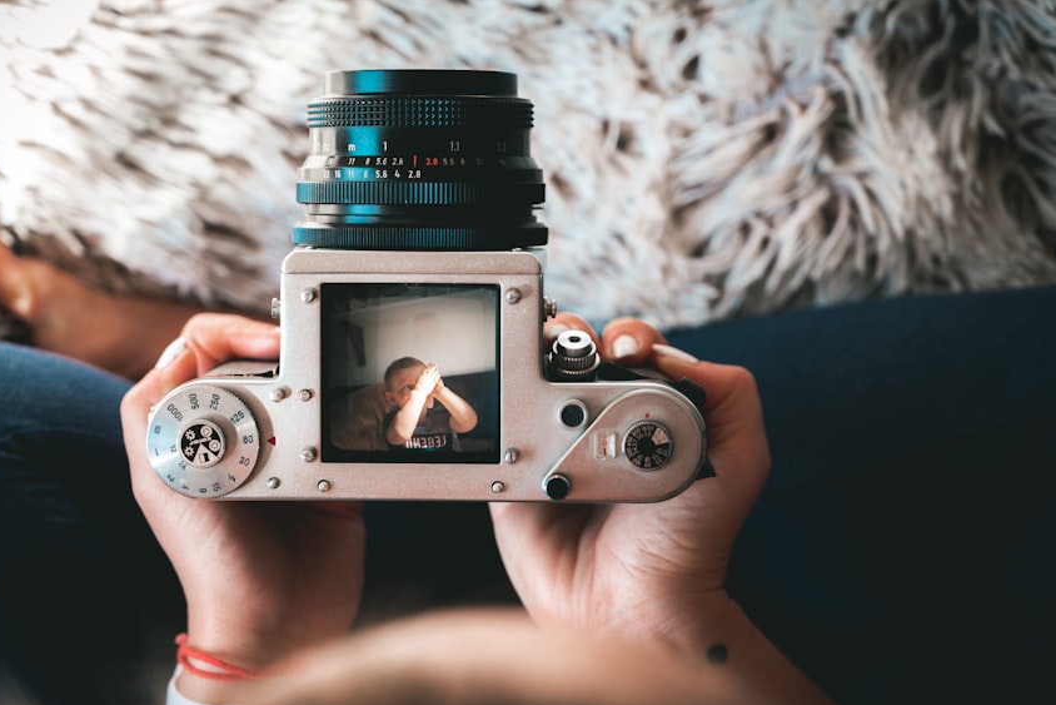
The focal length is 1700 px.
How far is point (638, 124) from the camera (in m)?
0.619
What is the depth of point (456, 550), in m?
0.605
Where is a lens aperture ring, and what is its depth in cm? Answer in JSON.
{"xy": [421, 236], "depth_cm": 42.9}
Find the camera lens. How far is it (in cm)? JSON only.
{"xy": [421, 163], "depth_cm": 43.1}
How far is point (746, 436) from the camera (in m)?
0.469
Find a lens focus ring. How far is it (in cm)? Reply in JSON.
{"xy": [421, 112], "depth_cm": 42.9}
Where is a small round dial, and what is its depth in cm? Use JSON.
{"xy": [203, 441], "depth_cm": 42.6}
